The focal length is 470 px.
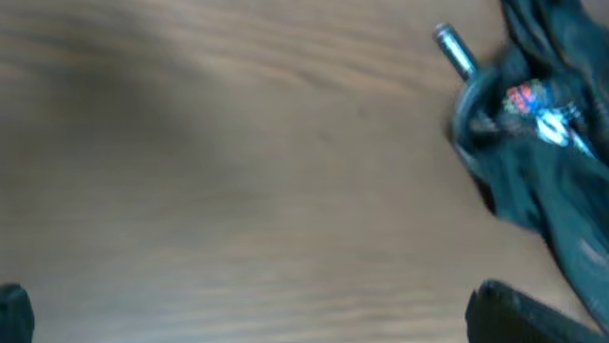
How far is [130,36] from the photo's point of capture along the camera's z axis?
0.27 m

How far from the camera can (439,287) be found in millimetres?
335

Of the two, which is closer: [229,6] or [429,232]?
[229,6]

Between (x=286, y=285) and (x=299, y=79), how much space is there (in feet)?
0.45

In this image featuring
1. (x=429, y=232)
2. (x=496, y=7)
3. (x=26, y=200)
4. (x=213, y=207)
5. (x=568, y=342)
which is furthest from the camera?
(x=496, y=7)

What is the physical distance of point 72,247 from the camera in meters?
0.23

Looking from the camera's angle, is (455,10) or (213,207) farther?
(455,10)

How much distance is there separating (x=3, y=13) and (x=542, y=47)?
1.459 feet

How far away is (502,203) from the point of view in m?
0.37

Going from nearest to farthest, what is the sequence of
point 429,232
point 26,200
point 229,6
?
point 26,200, point 229,6, point 429,232

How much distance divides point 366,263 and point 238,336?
98mm

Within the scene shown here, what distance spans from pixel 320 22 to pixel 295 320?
0.688 feet

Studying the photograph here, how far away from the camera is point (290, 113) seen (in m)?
0.31

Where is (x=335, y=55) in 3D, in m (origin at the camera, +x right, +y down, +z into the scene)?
(0.022, -0.086, 0.342)

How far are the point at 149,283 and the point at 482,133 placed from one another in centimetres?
27.8

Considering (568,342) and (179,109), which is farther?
(179,109)

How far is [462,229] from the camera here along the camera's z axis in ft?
1.18

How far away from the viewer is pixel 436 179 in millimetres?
359

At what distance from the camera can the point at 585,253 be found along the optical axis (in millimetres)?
399

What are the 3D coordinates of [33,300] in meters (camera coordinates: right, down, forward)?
(-0.132, 0.064, 0.216)

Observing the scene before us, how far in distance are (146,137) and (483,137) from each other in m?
0.26

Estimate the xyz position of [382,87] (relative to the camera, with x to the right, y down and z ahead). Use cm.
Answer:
(5.8, -6.3, 35.5)

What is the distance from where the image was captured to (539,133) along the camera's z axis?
409mm
